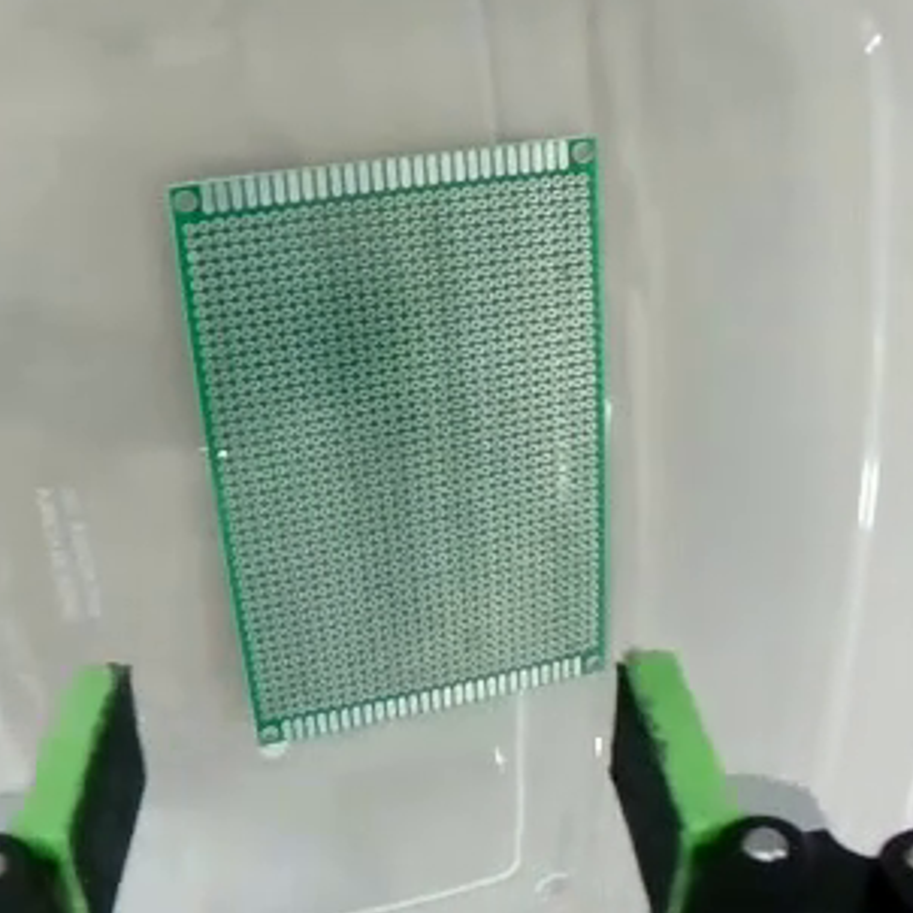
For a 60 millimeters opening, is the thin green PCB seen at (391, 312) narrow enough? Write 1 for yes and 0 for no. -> 0
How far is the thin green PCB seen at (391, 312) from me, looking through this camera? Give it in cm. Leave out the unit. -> 19.9
